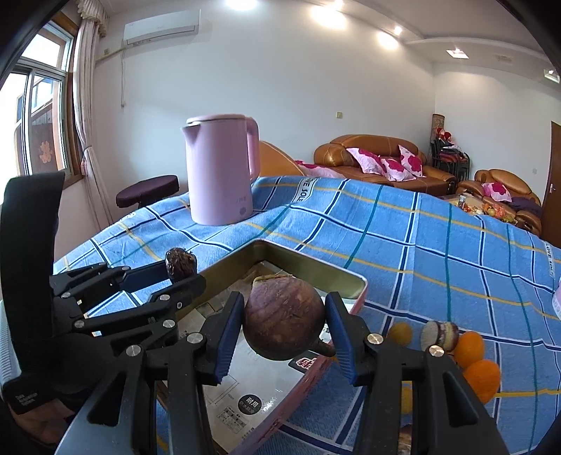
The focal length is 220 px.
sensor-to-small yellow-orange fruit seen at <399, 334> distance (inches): 6.6
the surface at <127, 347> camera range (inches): 3.0
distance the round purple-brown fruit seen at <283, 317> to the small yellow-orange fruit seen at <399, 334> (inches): 5.5
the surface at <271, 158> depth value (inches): 46.7
